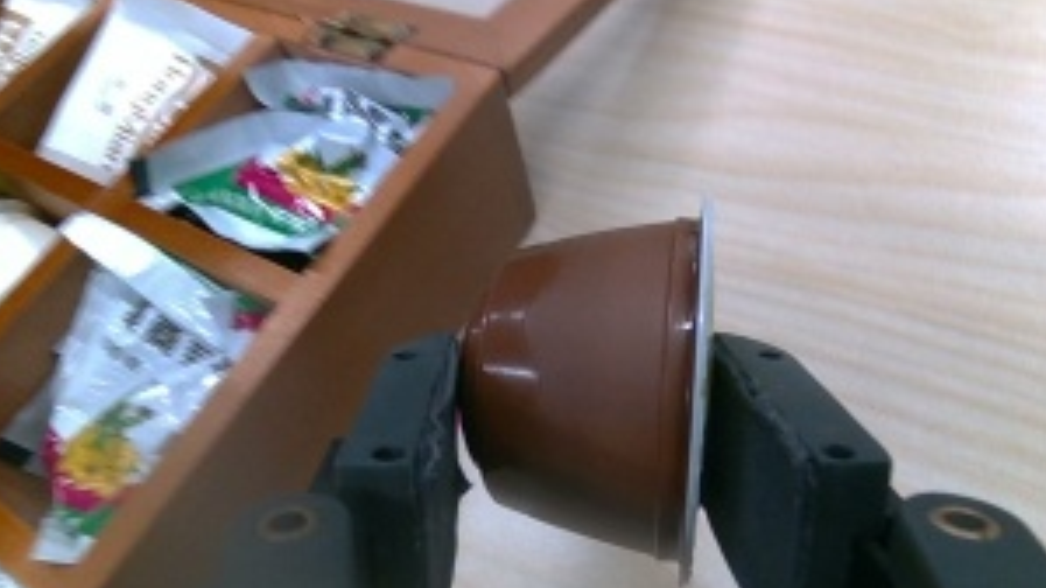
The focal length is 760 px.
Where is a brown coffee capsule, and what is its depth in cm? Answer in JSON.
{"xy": [585, 390], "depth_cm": 9.0}
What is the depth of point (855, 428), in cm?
7.5
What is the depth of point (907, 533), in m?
0.067
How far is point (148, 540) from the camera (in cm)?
12.8
